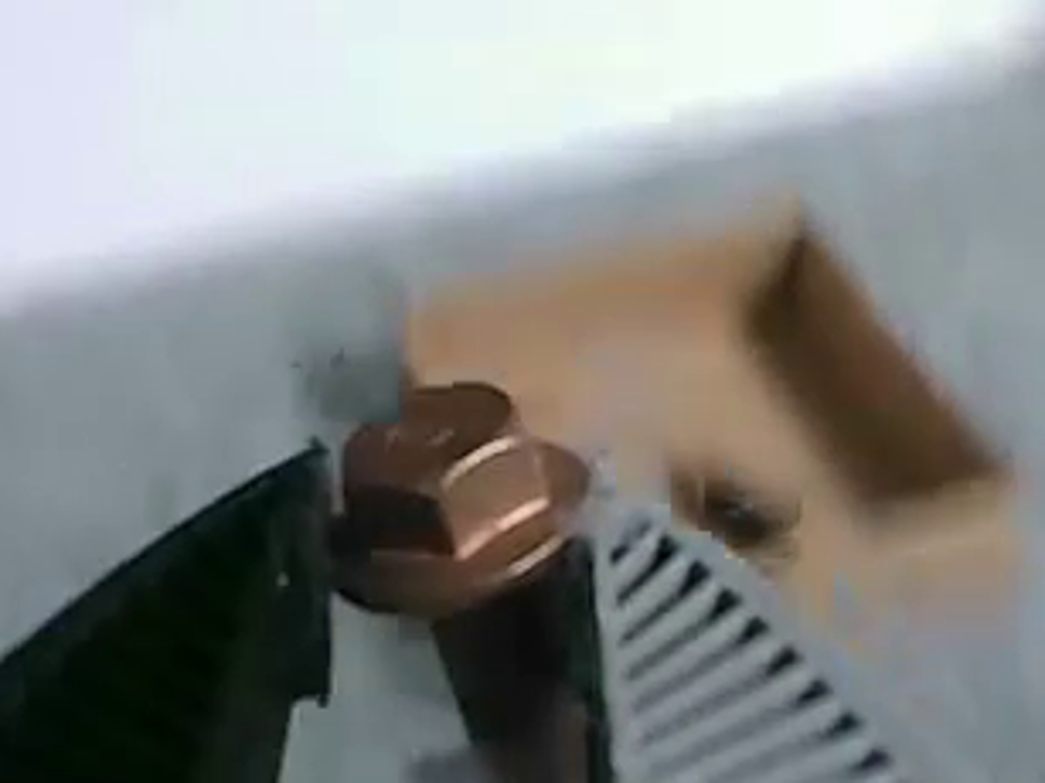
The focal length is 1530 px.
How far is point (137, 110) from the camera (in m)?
0.56
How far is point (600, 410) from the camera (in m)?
0.55
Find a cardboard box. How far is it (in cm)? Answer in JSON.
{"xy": [730, 352], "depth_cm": 57.2}
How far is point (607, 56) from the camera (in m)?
0.62
